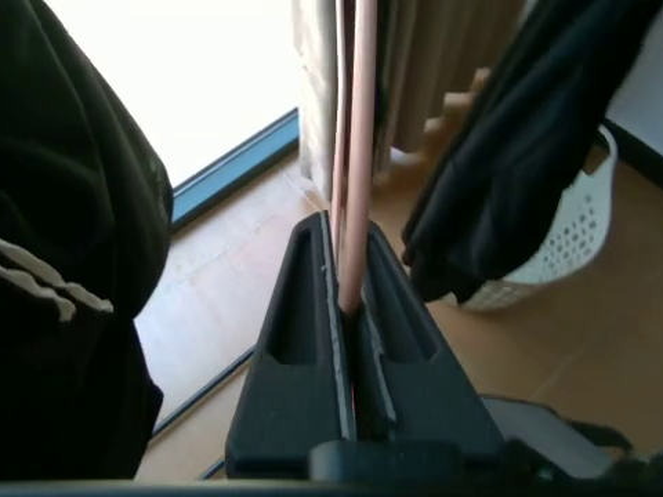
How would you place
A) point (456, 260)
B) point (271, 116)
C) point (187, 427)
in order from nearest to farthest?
1. point (456, 260)
2. point (187, 427)
3. point (271, 116)

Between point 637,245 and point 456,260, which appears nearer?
point 456,260

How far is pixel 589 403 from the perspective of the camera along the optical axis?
1127 mm

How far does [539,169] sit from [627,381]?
96.9cm

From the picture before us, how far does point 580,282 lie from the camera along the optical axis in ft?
4.189

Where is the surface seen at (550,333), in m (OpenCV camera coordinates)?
(0.571, 0.224, 1.211)

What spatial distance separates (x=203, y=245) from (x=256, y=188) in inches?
10.00

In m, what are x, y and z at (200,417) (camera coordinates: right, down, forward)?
(-0.341, 0.439, 1.133)

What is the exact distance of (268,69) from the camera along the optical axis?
4.442ft

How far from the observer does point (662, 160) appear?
135.8 cm

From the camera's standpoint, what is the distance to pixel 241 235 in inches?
53.86

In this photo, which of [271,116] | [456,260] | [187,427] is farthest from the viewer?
[271,116]

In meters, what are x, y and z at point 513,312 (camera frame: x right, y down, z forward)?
(0.486, 0.175, 1.241)

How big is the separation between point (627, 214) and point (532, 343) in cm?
52.2

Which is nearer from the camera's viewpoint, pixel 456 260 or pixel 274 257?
pixel 456 260

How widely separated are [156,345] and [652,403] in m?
1.269

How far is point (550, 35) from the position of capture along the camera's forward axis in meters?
0.389

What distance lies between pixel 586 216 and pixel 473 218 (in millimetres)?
651

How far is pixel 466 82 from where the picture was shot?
1.501m

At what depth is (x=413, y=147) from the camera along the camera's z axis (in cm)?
142.5

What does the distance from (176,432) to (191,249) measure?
0.527 metres

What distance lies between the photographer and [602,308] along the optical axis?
1.240 meters
